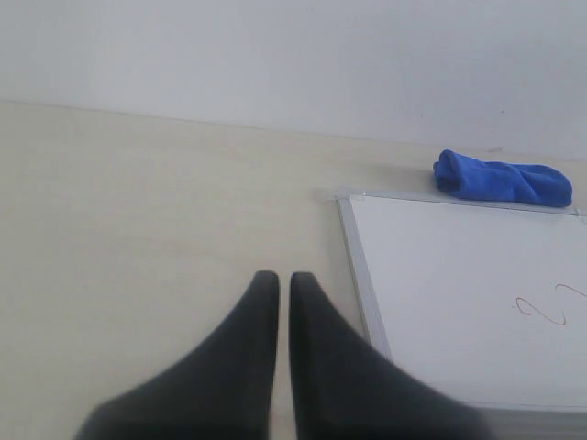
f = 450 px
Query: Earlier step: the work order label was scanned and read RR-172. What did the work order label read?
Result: It read RR-172.
Query: I want to know how far the surface at <543, 165> is from the camera. Give it in centimeters. No need to be exact. Number only.
Result: 64
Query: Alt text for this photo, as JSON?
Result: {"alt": "A pale tabletop with a white panel on the right, a crumpled blue item at its far edge, and dark gripper jaws in front."}
Query: Compute the depth of the blue cloth @ <503, 180> in camera coordinates. Give it in centimeters. No need to be exact. Number only.
Result: 55
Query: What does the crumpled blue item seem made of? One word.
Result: Fabric
Query: What depth would a depth sensor at the camera report for the bare table @ <138, 230>? Give it in centimeters. No need to be exact. Number only.
Result: 44
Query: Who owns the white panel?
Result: The photo doesn't show who owns it, so I can't tell.
Query: From where this photo was taken, how far away is the whiteboard @ <440, 276>? Give it in centimeters. No need to be exact. Number only.
Result: 42
